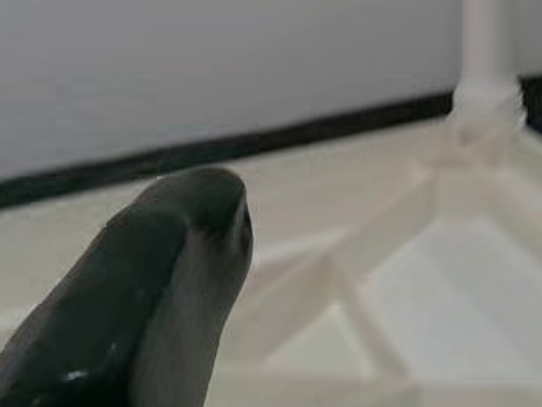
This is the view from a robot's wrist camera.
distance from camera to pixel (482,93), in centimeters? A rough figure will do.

47 cm.

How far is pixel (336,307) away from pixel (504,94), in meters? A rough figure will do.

0.21 m.

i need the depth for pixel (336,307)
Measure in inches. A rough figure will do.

15 in.

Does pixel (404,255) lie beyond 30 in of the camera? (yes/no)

No.

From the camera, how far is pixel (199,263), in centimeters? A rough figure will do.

8 cm.

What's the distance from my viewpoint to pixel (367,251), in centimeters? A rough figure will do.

42 cm.

